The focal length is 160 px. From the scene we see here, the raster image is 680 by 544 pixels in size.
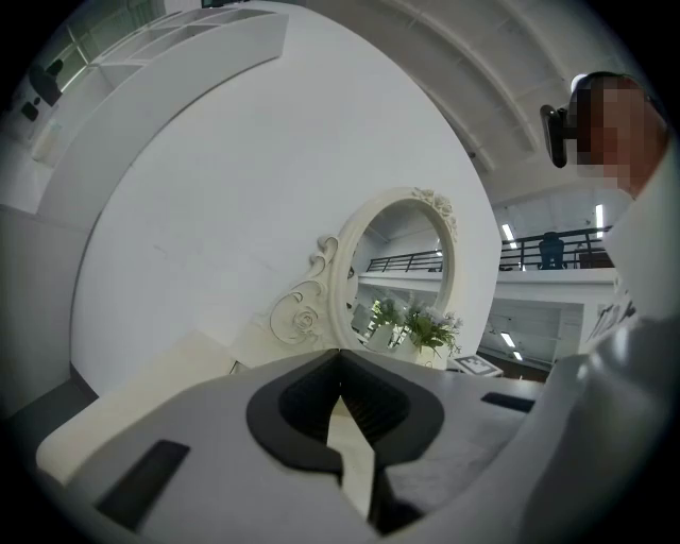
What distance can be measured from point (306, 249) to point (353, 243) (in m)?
0.134

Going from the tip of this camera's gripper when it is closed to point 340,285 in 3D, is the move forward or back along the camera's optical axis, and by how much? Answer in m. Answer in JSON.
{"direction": "forward", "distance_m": 0.325}

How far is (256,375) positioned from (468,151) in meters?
5.164

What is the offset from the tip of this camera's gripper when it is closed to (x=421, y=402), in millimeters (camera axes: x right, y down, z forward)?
(24, -2, -61)

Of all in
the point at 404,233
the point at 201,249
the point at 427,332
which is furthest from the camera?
the point at 404,233

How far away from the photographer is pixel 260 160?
1.333 feet

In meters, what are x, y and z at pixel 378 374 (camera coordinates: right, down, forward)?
(0.021, 0.053, 0.073)

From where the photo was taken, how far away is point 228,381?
0.199ft

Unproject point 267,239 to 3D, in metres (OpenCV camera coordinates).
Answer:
(-0.199, -0.089, 0.419)

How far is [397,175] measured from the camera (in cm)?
55.8

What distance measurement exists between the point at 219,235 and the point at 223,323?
242 mm

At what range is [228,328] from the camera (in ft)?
1.237

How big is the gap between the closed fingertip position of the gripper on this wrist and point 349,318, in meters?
0.340

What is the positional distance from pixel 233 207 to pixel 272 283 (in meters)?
0.243

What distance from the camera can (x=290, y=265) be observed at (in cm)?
44.0

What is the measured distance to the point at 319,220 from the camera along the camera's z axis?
1.525 feet

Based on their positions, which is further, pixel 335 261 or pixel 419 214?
pixel 419 214

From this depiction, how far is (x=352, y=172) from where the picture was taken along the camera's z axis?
0.498 meters

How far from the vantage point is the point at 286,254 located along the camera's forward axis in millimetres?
436

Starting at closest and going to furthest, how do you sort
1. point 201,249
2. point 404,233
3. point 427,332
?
point 201,249, point 427,332, point 404,233

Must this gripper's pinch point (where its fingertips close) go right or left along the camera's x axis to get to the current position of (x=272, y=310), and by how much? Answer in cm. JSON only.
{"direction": "left", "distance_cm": 19.1}

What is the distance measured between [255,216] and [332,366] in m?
0.444

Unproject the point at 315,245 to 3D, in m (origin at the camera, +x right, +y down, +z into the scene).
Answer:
(-0.070, -0.075, 0.461)

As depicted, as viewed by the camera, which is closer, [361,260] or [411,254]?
[361,260]

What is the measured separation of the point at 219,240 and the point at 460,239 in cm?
98.4

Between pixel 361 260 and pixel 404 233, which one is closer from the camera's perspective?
pixel 361 260

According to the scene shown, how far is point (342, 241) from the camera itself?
17.78 inches
